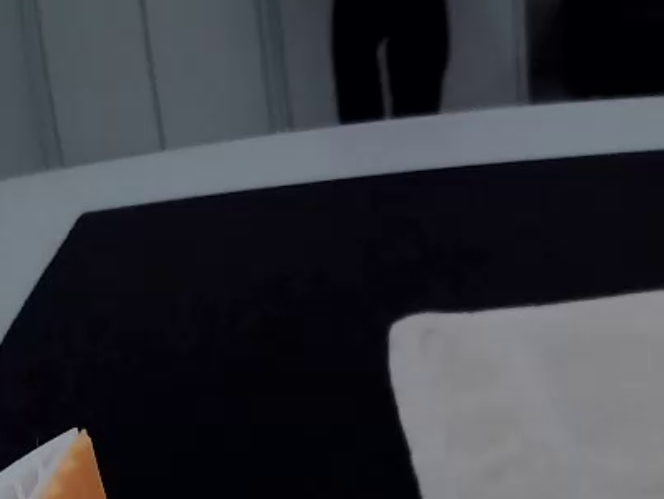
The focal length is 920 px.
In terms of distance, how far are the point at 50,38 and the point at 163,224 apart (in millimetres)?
3091

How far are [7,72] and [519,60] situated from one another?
214.3 centimetres

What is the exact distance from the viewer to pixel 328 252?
0.710 m

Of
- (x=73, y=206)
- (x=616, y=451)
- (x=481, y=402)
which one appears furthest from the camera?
(x=73, y=206)

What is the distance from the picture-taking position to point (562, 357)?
1.706ft

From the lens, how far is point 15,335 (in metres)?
0.650

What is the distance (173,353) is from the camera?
0.590 meters

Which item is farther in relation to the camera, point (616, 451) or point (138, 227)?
point (138, 227)

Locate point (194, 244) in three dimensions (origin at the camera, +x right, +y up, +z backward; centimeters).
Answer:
(-11.8, 0.5, -76.7)

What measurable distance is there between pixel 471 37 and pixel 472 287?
3.100 m

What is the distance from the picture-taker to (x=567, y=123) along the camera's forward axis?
3.297 feet

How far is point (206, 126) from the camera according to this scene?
3743 mm

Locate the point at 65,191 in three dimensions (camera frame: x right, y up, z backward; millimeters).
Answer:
(-312, 70, -1005)

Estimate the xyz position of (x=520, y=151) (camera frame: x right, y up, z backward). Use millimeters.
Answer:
(191, 101, -915)

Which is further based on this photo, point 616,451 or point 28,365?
point 28,365

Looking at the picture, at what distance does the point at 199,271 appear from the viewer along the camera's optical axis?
0.711m

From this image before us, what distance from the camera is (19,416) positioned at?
540 mm

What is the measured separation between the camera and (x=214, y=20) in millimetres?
3566

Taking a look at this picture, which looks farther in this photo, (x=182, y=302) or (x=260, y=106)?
(x=260, y=106)

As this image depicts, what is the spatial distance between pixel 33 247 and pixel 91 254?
9.5 centimetres

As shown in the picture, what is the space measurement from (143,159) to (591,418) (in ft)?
2.433

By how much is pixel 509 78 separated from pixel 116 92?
1.639 m

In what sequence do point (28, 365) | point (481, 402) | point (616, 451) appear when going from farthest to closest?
point (28, 365)
point (481, 402)
point (616, 451)
